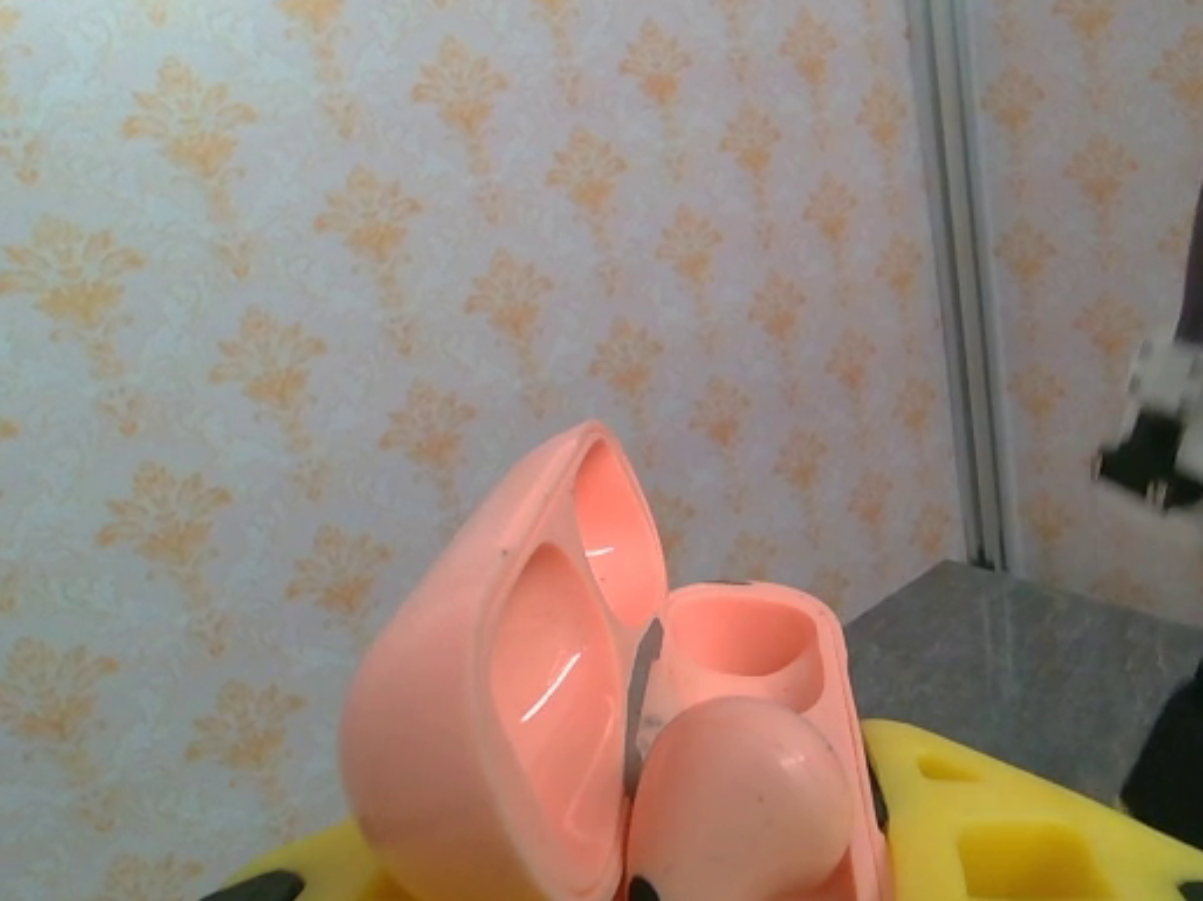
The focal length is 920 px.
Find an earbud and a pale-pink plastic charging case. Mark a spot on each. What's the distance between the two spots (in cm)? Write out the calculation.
Earbud: at (743, 813), depth ~ 6.1 cm
Pale-pink plastic charging case: at (483, 726), depth ~ 5.3 cm
Offset in the image plane ~ 1.7 cm
Depth offset = 6.1 - 5.3 = 0.8 cm
Straight-line distance = sqrt(offset in the image plane**2 + depth offset**2) = sqrt(1.7**2 + 0.8**2) = 1.9 cm
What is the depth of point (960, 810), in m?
0.070
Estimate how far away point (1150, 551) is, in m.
0.779
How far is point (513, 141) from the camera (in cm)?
55.3
